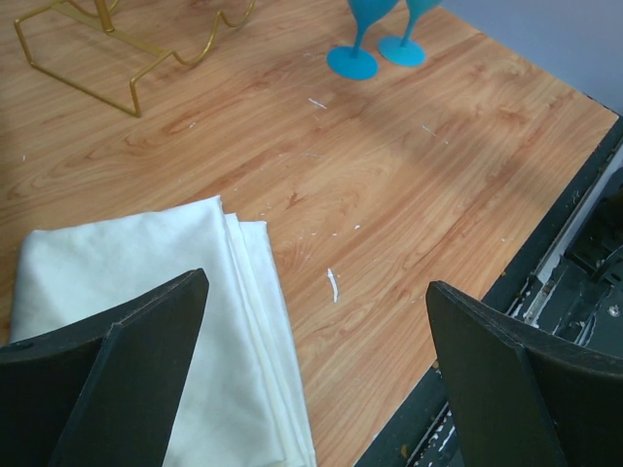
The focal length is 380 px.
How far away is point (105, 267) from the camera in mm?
311

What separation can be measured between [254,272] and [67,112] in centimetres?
28.3

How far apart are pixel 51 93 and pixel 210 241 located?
277mm

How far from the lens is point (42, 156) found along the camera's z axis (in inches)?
14.66

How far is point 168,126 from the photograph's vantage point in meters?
0.419

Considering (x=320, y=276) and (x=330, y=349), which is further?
(x=320, y=276)

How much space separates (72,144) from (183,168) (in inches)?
4.55

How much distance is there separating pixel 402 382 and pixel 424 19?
59.8cm

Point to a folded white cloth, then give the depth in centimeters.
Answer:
(131, 258), 31.6 centimeters

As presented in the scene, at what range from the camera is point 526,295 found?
1.254ft

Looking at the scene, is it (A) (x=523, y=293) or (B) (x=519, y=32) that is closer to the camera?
(A) (x=523, y=293)

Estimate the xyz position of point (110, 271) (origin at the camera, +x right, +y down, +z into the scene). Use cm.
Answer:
(-17.0, 2.9, 31.0)

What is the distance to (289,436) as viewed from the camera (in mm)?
263

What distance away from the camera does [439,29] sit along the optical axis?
0.629 meters

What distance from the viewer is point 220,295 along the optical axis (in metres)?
0.303

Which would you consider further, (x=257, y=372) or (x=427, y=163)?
(x=427, y=163)

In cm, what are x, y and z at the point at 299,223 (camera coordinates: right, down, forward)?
(-1.8, -1.4, 38.1)

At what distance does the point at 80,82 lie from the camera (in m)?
0.432
